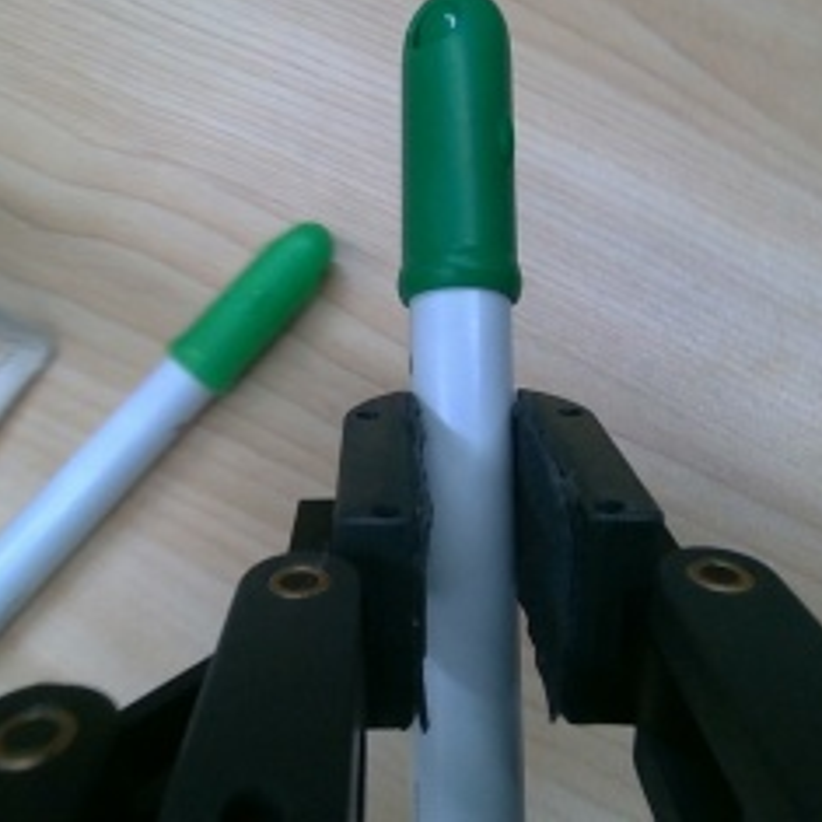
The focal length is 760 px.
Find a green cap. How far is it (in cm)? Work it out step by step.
Location: (267, 295)
Edges: (194, 371), (328, 238)
Span in the image = sqrt((328 - 194)**2 + (371 - 238)**2) = 189 px
Real span ~ 4.4 cm
Depth = focal length * real span / span in the image = 760 * 4.4 / 189 = 17.7 cm
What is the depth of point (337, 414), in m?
0.185
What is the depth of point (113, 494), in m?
0.176
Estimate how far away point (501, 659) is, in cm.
9.2
